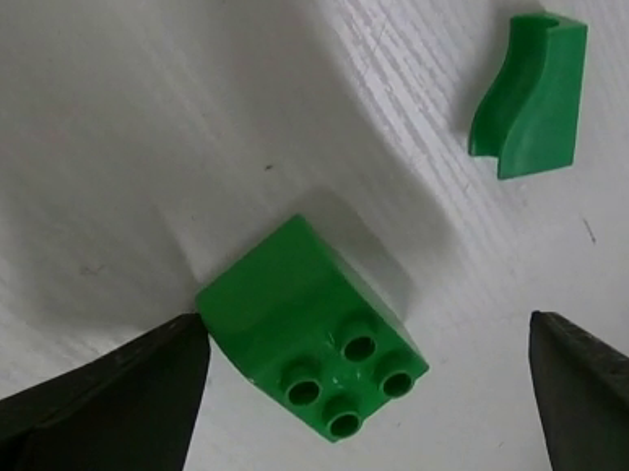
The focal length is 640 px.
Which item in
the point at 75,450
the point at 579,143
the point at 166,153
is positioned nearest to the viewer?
the point at 75,450

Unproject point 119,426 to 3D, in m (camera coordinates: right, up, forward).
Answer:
(-0.031, -0.031, 0.106)

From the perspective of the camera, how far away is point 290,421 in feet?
0.577

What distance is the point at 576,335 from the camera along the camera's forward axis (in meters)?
0.117

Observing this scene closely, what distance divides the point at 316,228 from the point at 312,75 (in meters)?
0.035

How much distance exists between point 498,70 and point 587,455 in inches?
3.35

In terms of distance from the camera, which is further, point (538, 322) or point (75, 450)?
point (538, 322)

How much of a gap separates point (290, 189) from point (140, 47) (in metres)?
0.042

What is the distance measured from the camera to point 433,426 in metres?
0.193

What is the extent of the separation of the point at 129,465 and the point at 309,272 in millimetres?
51

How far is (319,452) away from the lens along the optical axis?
18.4cm

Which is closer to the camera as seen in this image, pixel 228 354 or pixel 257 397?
pixel 228 354

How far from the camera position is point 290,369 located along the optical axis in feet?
0.465

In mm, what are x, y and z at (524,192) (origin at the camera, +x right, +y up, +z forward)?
(54, 11, 159)

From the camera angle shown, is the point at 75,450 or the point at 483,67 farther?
the point at 483,67

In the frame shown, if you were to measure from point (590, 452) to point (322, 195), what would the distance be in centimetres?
7.8

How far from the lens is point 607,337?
19.4 cm

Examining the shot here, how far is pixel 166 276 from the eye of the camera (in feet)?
0.477

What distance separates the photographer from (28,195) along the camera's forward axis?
0.426 ft

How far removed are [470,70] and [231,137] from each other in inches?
2.14

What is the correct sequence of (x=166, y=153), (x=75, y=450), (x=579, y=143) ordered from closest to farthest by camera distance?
1. (x=75, y=450)
2. (x=166, y=153)
3. (x=579, y=143)

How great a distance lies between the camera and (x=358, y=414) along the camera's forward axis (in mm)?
150

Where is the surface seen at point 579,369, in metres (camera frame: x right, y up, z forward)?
(0.045, -0.023, 0.102)
